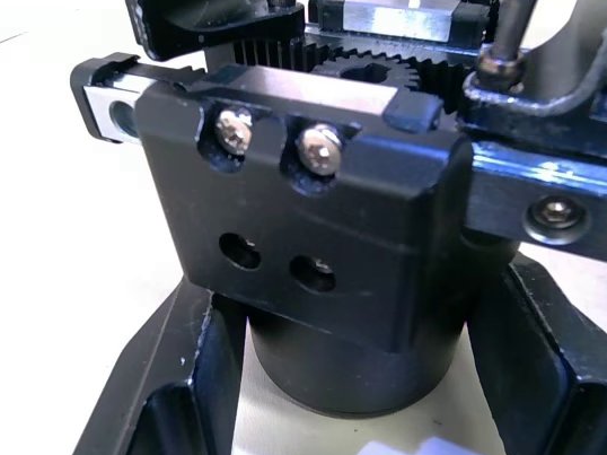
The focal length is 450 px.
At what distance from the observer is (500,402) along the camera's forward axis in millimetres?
70

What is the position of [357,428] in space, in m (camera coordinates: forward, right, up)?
(0.087, 0.011, -0.040)

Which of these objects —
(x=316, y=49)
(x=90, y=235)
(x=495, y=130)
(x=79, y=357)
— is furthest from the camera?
(x=90, y=235)

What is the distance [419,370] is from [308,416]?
0.028 meters

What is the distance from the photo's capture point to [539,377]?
60 millimetres

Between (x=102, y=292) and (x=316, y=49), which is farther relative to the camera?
(x=102, y=292)

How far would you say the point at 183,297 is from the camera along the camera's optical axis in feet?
0.231

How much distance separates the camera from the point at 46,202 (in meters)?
0.139

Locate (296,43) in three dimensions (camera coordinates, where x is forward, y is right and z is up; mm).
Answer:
(74, -1, 31)

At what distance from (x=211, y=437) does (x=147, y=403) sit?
12 mm

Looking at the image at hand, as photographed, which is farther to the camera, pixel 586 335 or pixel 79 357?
pixel 79 357

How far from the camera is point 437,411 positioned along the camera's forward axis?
8.8 centimetres

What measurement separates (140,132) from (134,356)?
3.1 cm

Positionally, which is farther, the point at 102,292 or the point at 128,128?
the point at 102,292

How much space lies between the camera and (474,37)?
6.9cm

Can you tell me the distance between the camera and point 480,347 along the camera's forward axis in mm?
76

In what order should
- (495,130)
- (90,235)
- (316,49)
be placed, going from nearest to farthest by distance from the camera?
(495,130), (316,49), (90,235)

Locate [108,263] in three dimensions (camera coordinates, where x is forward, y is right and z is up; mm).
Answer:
(119, -52, -10)

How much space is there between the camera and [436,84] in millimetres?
69

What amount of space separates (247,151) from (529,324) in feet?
0.153

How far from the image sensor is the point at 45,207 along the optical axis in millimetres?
137

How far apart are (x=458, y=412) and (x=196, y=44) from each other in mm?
83
